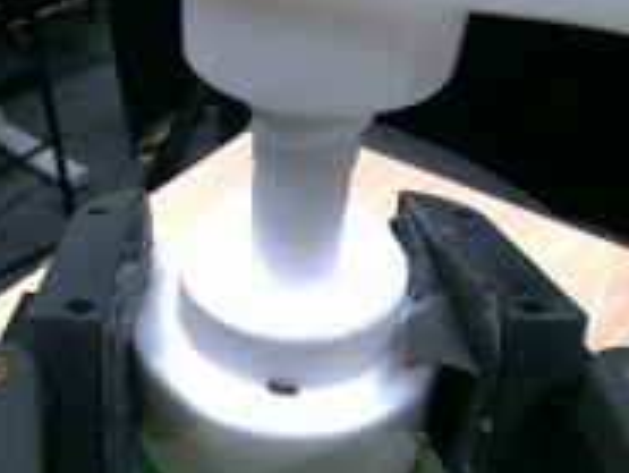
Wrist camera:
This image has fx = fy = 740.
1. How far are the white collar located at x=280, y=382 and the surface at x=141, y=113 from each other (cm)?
161.9 cm
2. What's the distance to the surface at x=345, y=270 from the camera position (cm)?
8.8 cm
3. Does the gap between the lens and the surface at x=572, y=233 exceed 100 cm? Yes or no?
no
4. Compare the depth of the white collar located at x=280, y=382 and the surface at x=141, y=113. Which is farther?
the surface at x=141, y=113
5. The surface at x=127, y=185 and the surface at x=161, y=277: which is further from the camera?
the surface at x=127, y=185
